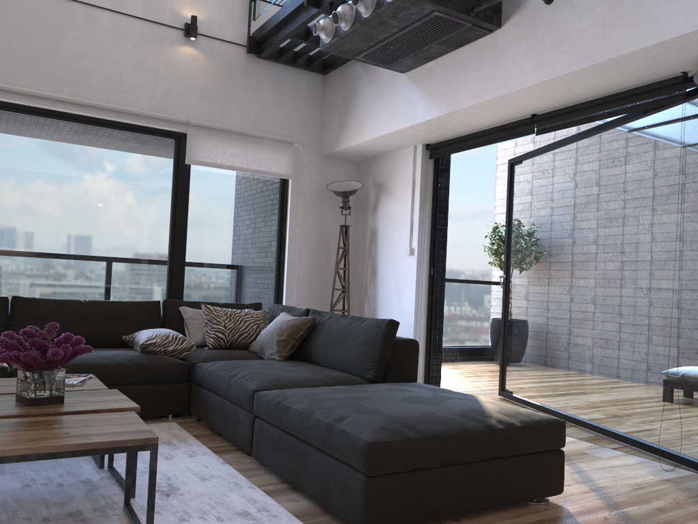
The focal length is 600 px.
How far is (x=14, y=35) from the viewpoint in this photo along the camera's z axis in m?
4.28

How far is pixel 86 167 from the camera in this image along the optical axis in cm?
461

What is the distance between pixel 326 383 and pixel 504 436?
1078 millimetres

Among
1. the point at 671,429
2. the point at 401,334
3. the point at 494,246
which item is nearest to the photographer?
the point at 671,429

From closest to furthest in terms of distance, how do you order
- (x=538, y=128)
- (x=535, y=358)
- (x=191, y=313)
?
1. (x=538, y=128)
2. (x=191, y=313)
3. (x=535, y=358)

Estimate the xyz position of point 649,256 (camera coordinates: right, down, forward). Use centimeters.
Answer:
(179, -9, 360)

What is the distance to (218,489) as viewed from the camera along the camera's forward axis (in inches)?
96.8

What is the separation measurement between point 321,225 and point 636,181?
108 inches

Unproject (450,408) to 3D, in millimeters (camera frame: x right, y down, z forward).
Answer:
(413, 558, 2463)

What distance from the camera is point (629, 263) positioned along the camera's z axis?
376cm

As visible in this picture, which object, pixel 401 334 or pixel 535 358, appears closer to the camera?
pixel 535 358

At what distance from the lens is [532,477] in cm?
242

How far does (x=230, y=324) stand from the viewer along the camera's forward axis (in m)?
4.21

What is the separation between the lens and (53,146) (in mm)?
4489

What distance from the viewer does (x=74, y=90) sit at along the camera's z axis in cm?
449

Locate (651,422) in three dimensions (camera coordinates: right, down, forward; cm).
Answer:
(176, 88, 351)

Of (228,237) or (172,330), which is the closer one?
(172,330)

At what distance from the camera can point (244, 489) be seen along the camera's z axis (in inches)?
97.4

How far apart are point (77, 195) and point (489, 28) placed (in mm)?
3174

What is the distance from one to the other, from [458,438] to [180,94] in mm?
3802

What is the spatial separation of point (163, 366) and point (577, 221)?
2967 millimetres

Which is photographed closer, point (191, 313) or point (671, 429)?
point (671, 429)

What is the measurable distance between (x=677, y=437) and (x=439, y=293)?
2.13 metres
